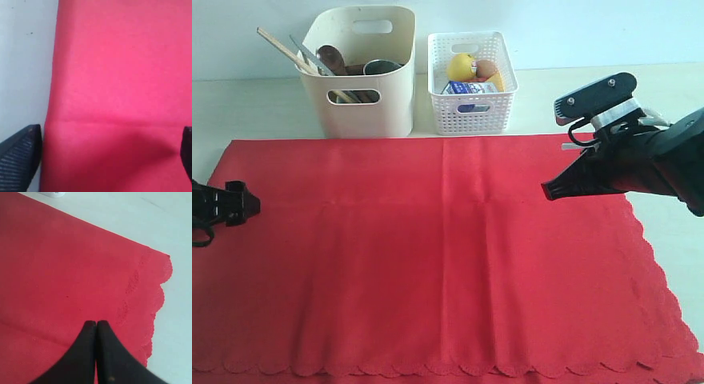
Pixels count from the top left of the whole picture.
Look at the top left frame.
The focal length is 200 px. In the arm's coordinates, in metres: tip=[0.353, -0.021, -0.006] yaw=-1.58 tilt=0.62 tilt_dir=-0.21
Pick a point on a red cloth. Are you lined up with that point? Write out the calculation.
Red cloth: pixel (145, 60)
Going straight down, the gripper lands at: (114, 139)
Gap right in the image ≈ 0.022 m
Gap up in the image ≈ 0.056 m
Image right, in the arm's axes = (cos(yaw), sin(yaw)) = (cos(-1.58), sin(-1.58)) = (-0.009, -1.000)
Image up, in the arm's axes = (-sin(yaw), cos(yaw)) = (1.000, -0.009)
Move = gap right * image right + gap up * image up = 0.022 * (-0.009, -1.000) + 0.056 * (1.000, -0.009) = (0.056, -0.023) m
Goal = tip + move = (0.353, -0.021) + (0.056, -0.023) = (0.409, -0.044) m
Length of the move = sqrt(0.056^2 + (-0.023)^2) = 0.061 m
Lined up (within 0.02 m)? 0.061 >= 0.02, so no
